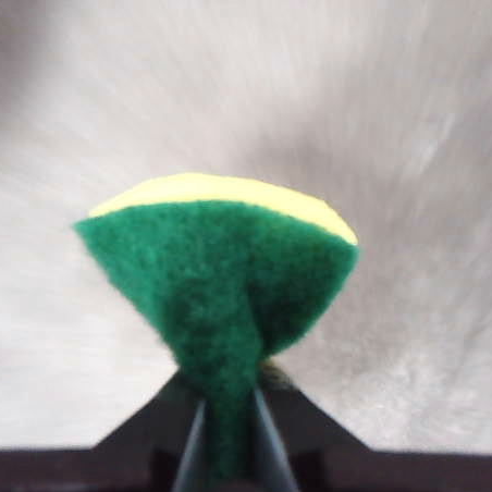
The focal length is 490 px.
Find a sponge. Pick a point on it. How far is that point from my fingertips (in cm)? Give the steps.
Where the fingertips would meet: at (228, 354), depth: about 13.4 cm
Sponge: at (231, 263), depth: about 9.8 cm
Forward = object depth - fingertip depth = 9.8 - 13.4 = -3.6 cm
Right of the fingertips: about 0.1 cm
Down from the fingertips: about -2.5 cm
Distance = sqrt(forward^2 + right^2 + down^2) = sqrt((-3.6)^2 + 0.1^2 + (-2.5)^2) = 4.4 cm
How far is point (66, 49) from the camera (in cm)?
17.5
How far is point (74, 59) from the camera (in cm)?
17.6
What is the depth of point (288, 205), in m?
0.11
